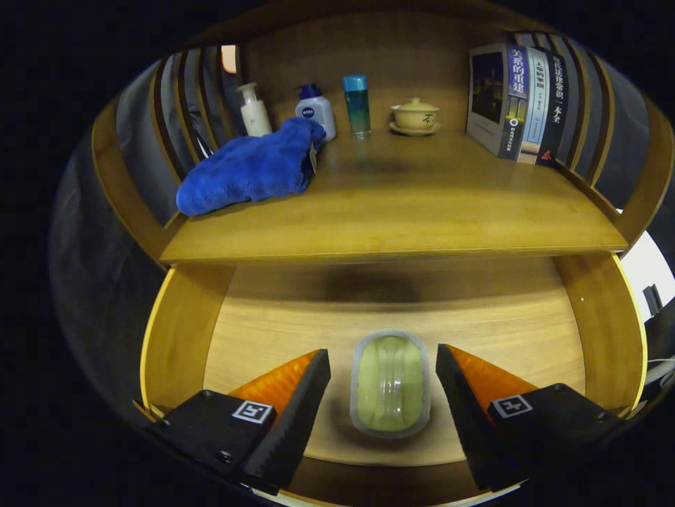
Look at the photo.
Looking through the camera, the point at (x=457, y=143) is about 30.0cm away.
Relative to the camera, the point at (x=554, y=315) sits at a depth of 18.2cm.
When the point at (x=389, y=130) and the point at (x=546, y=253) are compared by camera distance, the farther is the point at (x=389, y=130).
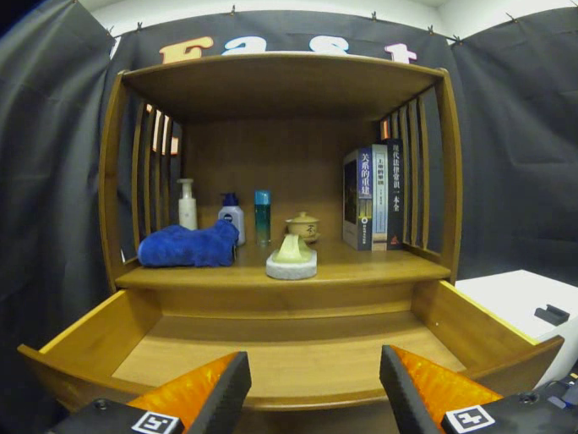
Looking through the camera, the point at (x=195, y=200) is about 70.9cm away.
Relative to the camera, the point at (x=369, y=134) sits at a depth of 71.4cm.
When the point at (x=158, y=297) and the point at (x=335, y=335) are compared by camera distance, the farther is the point at (x=158, y=297).
